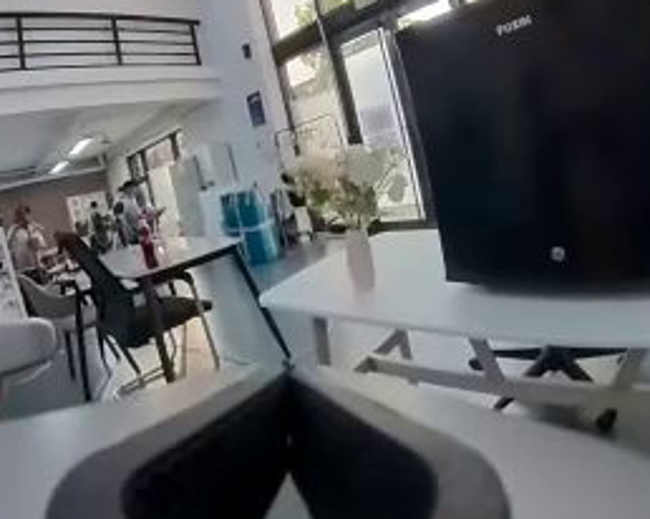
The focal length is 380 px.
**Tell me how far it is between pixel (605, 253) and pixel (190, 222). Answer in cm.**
It comes to 590.0 centimetres.

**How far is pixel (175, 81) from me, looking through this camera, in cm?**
I'd estimate 454.3 centimetres.

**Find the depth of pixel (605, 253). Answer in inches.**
I'd say 19.0 inches.

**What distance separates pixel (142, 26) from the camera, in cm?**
Depth: 429.8 centimetres.

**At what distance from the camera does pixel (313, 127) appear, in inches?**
Pixel (313, 127) sits about 185.3 inches away.

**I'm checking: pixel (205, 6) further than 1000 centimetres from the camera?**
no

